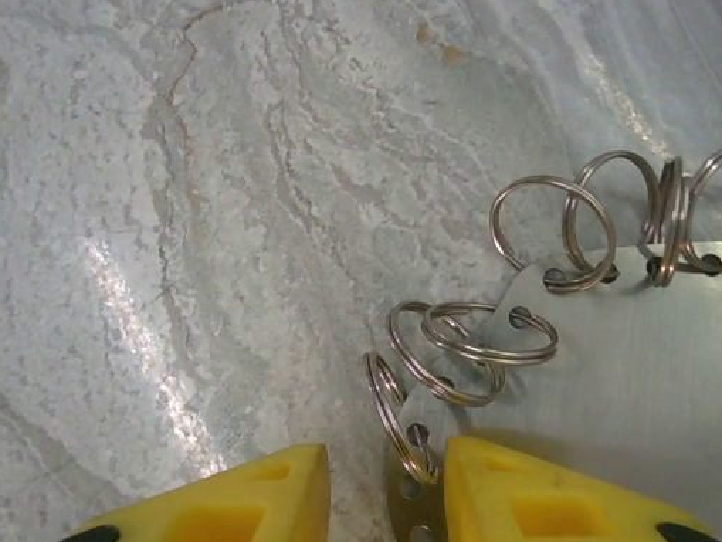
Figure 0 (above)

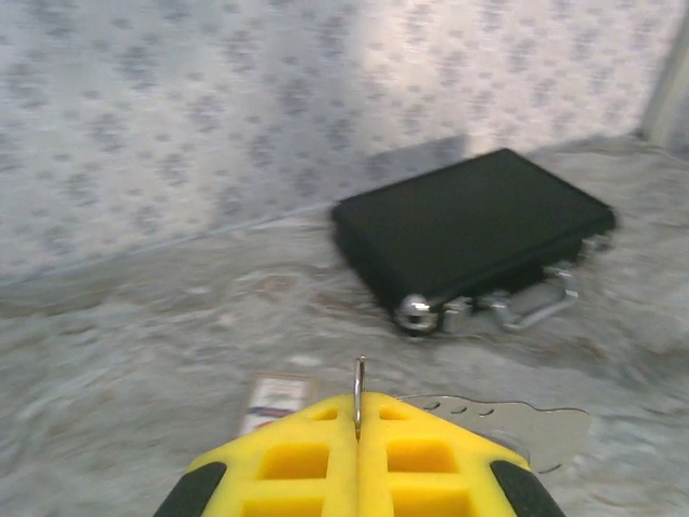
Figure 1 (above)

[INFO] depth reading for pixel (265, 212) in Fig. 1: 25.3 inches
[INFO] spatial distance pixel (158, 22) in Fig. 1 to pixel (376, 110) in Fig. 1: 11.4 inches
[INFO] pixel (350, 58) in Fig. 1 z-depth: 21.5 inches
